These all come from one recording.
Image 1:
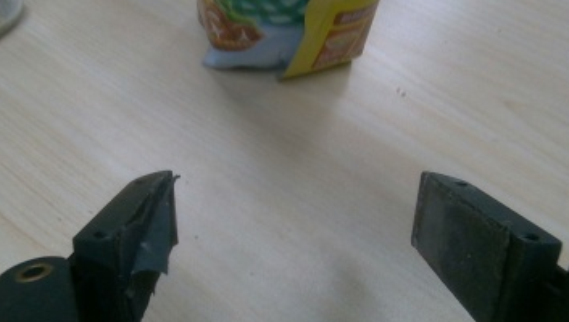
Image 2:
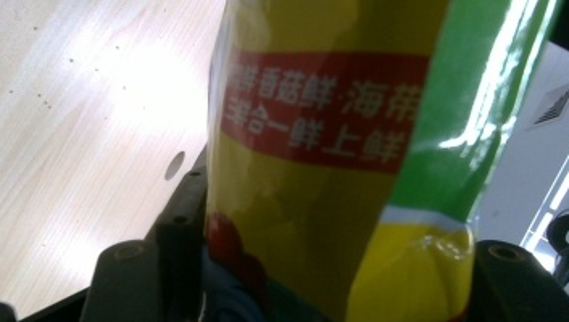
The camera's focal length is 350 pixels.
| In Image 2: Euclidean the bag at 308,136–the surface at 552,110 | 454 centimetres |
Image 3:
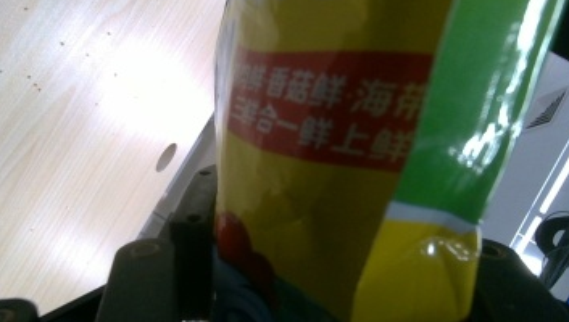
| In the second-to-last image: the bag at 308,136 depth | 5 centimetres |
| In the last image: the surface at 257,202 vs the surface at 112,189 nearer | the surface at 257,202 |
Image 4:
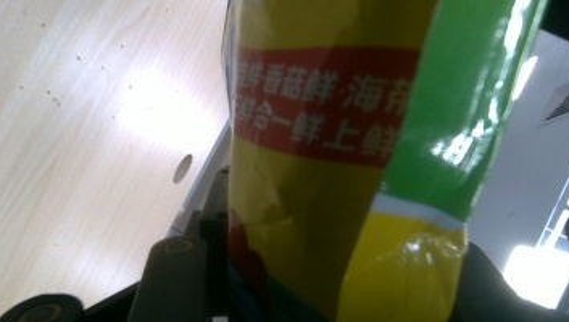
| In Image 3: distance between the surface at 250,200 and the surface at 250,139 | 1 centimetre |
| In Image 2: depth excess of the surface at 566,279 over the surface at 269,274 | 193 centimetres |
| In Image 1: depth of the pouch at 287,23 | 13 centimetres |
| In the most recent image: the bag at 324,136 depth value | 6 centimetres |
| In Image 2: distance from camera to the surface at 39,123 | 22 centimetres |
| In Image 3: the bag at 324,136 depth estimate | 6 centimetres |
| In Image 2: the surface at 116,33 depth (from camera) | 25 centimetres |
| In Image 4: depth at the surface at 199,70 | 41 centimetres |
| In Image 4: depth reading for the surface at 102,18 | 23 centimetres |
